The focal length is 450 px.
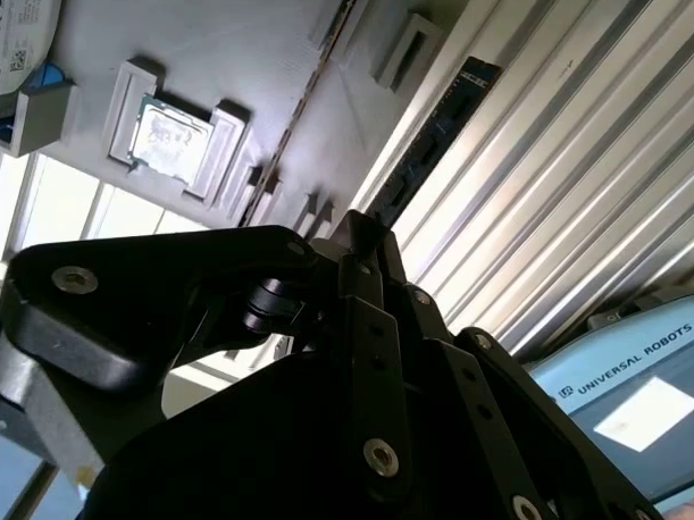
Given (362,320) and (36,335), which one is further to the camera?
(362,320)

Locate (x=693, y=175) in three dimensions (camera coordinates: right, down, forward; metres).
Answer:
(0.208, -0.051, 0.268)

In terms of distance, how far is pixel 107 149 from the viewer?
238mm

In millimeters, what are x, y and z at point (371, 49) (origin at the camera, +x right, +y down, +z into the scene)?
(13, -106, 225)

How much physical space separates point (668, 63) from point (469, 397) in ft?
0.818

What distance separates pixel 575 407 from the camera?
0.311m

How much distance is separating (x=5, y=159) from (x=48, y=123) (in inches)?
2.30

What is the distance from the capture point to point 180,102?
236mm

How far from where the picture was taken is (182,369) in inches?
13.42

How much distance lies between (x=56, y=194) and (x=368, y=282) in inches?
9.47

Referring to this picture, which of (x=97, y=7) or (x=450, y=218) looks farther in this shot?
(x=450, y=218)

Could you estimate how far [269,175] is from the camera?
251mm

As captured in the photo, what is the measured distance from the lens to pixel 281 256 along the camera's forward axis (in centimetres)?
10.4

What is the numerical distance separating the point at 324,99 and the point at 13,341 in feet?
0.652

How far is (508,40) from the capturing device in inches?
9.01

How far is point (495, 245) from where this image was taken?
0.288m

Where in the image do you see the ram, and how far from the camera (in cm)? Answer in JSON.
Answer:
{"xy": [309, 99], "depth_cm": 23.6}

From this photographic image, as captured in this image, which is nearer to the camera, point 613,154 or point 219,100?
point 219,100
